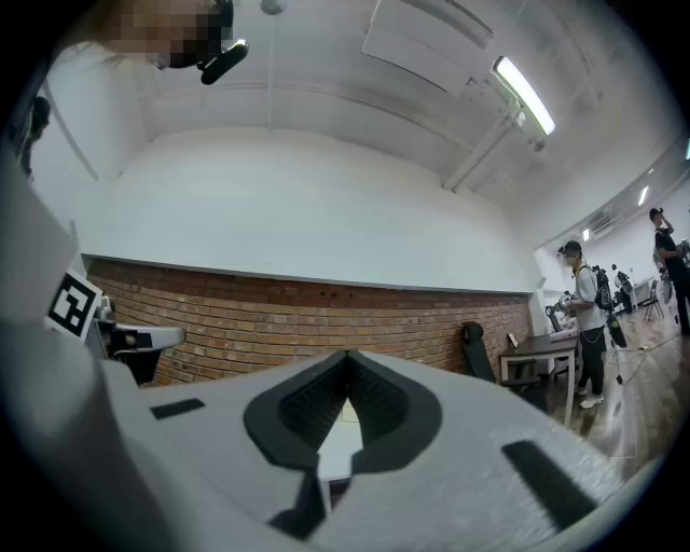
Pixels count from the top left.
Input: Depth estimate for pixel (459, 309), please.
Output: It's roughly 130 centimeters from the lens.
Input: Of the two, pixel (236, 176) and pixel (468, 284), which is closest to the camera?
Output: I'd say pixel (236, 176).
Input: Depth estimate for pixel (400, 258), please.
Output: Maybe 113 centimeters.
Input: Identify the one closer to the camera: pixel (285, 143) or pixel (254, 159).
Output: Pixel (254, 159) is closest.
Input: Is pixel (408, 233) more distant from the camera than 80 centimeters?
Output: yes
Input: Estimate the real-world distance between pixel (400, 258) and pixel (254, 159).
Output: About 149 centimeters apart.
